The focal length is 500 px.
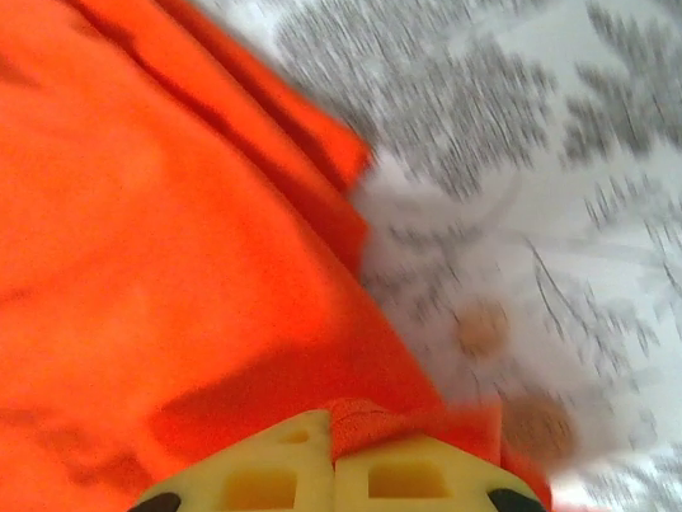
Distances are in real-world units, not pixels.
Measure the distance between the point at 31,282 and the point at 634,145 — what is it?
26.6cm

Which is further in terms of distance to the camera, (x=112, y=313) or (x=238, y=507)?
(x=112, y=313)

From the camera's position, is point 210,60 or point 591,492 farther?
point 210,60

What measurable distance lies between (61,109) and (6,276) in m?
0.089

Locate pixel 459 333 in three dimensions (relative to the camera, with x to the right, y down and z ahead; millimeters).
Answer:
(43, 28, 182)

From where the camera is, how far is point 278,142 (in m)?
0.191

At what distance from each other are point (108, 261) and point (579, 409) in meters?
0.201

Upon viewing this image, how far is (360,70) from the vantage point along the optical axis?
0.196 metres

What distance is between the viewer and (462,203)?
18.2 centimetres

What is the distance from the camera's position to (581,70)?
16.9cm

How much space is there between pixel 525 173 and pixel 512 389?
76 mm

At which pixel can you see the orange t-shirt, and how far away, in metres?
[106,258], 0.224 metres

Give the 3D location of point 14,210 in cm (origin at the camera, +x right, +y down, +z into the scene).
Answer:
(-16.3, -2.3, 24.1)

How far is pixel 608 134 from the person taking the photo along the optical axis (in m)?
0.166

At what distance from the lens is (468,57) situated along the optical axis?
182 mm

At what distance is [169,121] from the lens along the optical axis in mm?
205

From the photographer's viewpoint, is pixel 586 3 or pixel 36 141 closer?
pixel 586 3

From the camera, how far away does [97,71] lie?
8.58 inches
